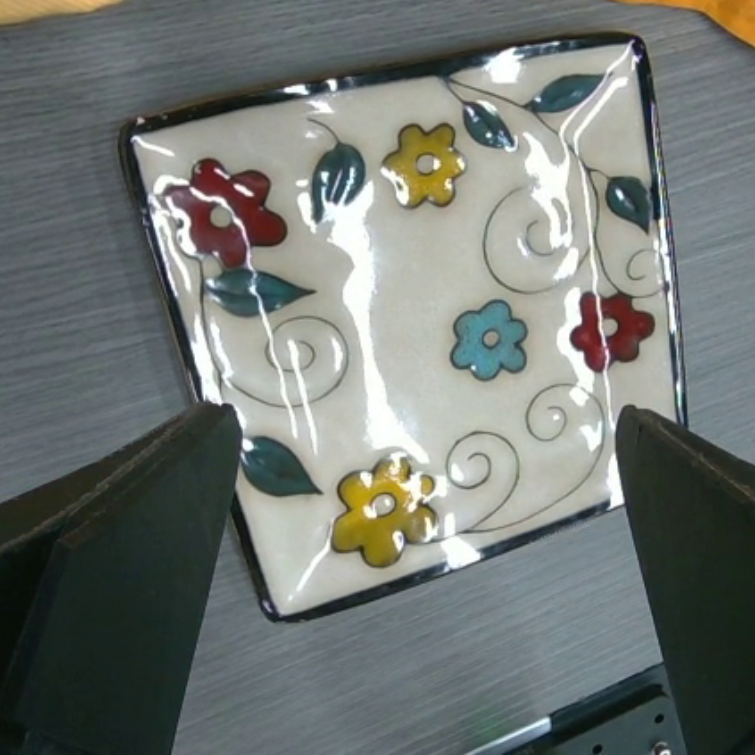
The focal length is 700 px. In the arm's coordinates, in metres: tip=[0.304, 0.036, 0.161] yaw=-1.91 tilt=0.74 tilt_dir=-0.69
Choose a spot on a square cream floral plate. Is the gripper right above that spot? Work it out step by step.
Square cream floral plate: pixel (413, 259)
Going straight down, the gripper lands at: (325, 313)
Gap right in the image ≈ 0.037 m
Gap up in the image ≈ 0.019 m
Image right, in the arm's axes = (cos(yaw), sin(yaw)) = (cos(-1.91), sin(-1.91)) = (-0.333, -0.943)
Image up, in the arm's axes = (-sin(yaw), cos(yaw)) = (0.943, -0.333)
Move = gap right × image right + gap up × image up = 0.037 × (-0.333, -0.943) + 0.019 × (0.943, -0.333) = (0.006, -0.041) m
New position = tip + move = (0.304, 0.036) + (0.006, -0.041) = (0.310, -0.005) m
Distance to move = √(0.006² + (-0.041)²) = 0.041 m
Lined up (within 0.02 m)? 0.041 ≥ 0.02, so no
